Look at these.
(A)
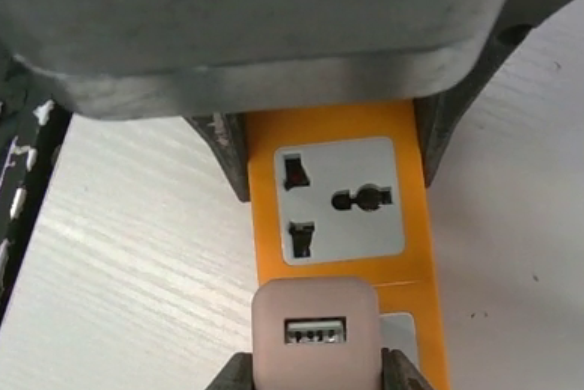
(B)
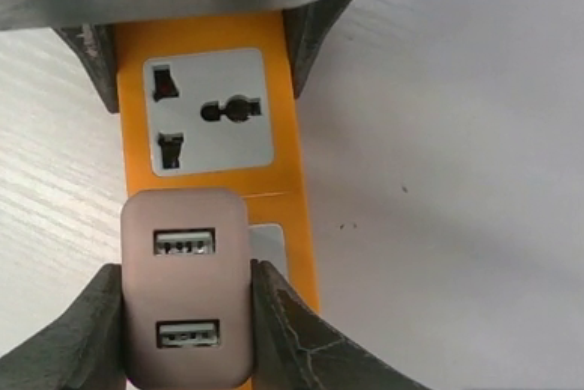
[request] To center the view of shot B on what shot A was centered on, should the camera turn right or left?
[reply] left
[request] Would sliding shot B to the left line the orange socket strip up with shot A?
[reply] no
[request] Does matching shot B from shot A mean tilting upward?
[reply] no
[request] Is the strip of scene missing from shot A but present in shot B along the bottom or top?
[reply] bottom
